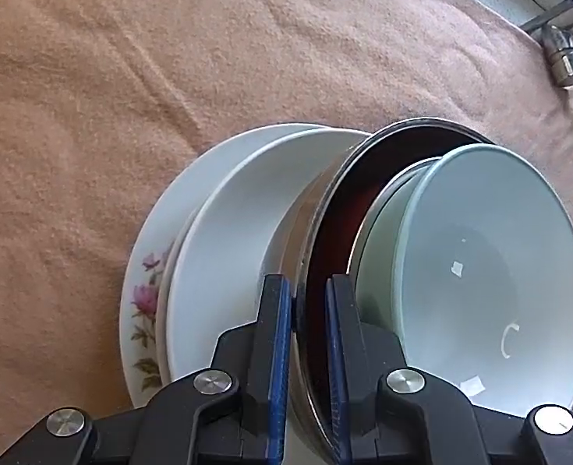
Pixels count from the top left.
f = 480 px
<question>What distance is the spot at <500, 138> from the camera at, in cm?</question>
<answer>Roughly 36.8cm.</answer>
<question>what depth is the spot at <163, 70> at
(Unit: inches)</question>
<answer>Roughly 9.1in.</answer>
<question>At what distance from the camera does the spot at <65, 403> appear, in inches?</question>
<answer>Roughly 7.3in.</answer>
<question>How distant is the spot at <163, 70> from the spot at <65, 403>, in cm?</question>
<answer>Roughly 17.0cm.</answer>
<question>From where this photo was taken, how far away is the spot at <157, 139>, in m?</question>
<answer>Roughly 0.228m.</answer>
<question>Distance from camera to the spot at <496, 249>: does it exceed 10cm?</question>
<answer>Yes.</answer>
